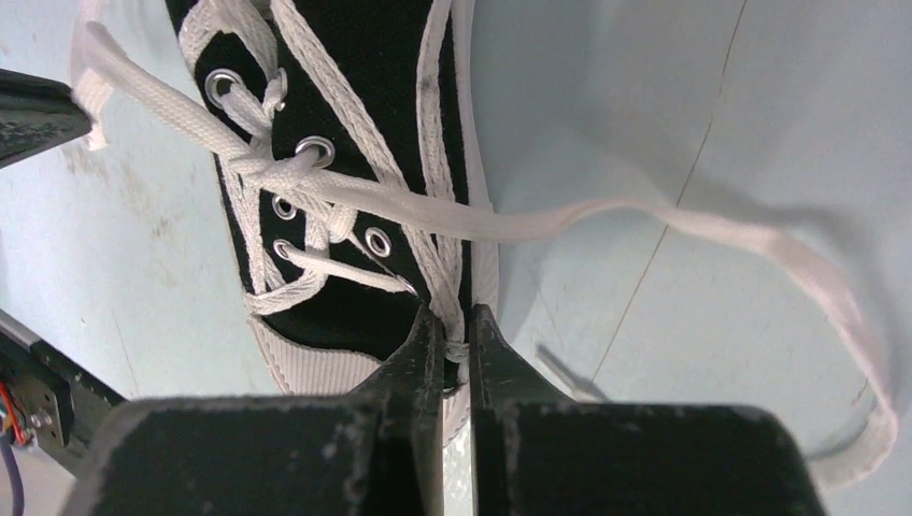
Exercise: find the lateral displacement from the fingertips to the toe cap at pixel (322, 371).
Left 4.6 cm.
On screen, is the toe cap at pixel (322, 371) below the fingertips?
Yes.
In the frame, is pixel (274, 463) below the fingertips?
Yes.
